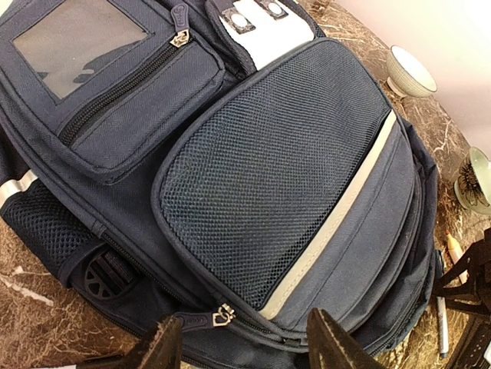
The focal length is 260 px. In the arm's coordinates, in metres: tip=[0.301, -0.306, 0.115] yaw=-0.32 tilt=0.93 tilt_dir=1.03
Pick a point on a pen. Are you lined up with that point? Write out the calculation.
Pen: pixel (440, 261)
Going straight down, the gripper lands at: (221, 321)
Offset right in the image ≈ 0.291 m
Offset up in the image ≈ 0.035 m
Image right, in the arm's axes = (cos(yaw), sin(yaw)) = (cos(-0.32), sin(-0.32)) = (0.949, -0.315)
Image up, in the arm's axes = (-sin(yaw), cos(yaw)) = (0.315, 0.949)
Move = offset right × image right + offset up × image up = 0.291 × (0.949, -0.315) + 0.035 × (0.315, 0.949) = (0.287, -0.058) m
New position = tip + move = (0.301, -0.306) + (0.287, -0.058) = (0.588, -0.364) m
Distance to move = √(0.287² + (-0.058)²) = 0.293 m
Lined up (within 0.02 m)? 0.293 ≥ 0.02, so no
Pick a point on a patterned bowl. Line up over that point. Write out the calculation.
Patterned bowl: pixel (410, 80)
Going straight down, the gripper lands at: (221, 321)
Offset right in the image ≈ 0.300 m
Offset up in the image ≈ 0.310 m
Image right, in the arm's axes = (cos(yaw), sin(yaw)) = (cos(-0.32), sin(-0.32)) = (0.949, -0.315)
Image up, in the arm's axes = (-sin(yaw), cos(yaw)) = (0.315, 0.949)
Move = offset right × image right + offset up × image up = 0.300 × (0.949, -0.315) + 0.310 × (0.315, 0.949) = (0.382, 0.200) m
New position = tip + move = (0.301, -0.306) + (0.382, 0.200) = (0.683, -0.106) m
Distance to move = √(0.382² + 0.200²) = 0.431 m
Already lined up (within 0.02 m)? 0.431 ≥ 0.02, so no
